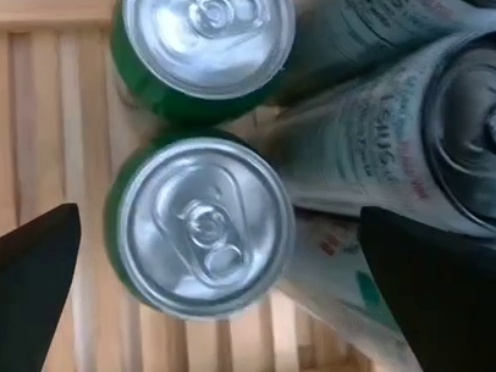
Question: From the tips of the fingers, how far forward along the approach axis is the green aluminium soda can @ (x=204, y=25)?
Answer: 32 millimeters

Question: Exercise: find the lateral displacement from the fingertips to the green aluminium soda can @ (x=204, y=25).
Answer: 7 millimeters to the left

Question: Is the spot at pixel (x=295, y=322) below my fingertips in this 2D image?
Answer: yes

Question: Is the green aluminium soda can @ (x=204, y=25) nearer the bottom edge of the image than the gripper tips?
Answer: no

